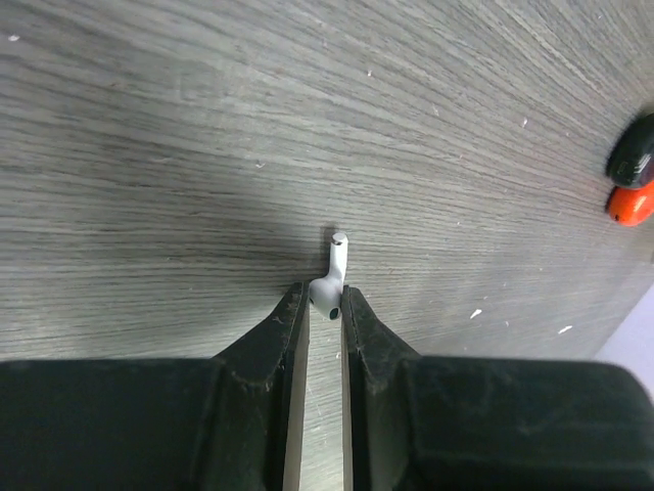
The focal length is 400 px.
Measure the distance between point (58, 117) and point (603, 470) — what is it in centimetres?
10.1

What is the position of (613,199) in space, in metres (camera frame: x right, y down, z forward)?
(0.206, -0.034, 0.285)

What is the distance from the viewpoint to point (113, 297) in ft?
0.36

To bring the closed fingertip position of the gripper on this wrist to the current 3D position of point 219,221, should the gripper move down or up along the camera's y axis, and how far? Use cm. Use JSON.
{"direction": "up", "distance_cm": 2.4}

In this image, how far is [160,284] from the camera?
0.12 m

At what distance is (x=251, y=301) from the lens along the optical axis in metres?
0.14

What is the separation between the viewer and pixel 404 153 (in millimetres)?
144

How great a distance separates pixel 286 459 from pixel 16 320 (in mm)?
77

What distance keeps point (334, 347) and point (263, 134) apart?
112 millimetres

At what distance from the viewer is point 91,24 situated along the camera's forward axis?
76 mm

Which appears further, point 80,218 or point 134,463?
point 80,218

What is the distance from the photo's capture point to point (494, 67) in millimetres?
146

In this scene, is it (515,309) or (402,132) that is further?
(515,309)

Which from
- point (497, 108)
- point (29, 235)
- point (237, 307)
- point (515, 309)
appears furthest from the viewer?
point (515, 309)

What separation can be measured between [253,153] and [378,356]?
6.4 centimetres

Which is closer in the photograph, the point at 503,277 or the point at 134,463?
the point at 134,463

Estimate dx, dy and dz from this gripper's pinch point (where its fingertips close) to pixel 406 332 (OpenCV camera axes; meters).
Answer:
(0.046, 0.030, 0.071)

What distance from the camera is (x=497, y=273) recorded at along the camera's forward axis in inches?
9.74

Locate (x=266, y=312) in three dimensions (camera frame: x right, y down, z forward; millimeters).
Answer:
(-22, 24, 148)

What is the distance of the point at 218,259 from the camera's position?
123 millimetres

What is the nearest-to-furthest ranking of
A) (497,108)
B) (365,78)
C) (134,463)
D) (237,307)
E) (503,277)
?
(134,463) < (365,78) < (237,307) < (497,108) < (503,277)

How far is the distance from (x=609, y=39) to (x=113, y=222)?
21.6cm

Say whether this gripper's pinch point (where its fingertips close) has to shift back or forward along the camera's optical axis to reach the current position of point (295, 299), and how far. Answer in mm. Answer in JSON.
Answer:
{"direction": "back", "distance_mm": 25}

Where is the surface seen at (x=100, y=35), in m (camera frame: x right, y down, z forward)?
(-0.045, -0.042, 0.078)

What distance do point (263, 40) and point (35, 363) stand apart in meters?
0.09

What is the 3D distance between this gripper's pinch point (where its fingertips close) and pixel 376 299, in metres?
0.04

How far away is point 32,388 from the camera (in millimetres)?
33
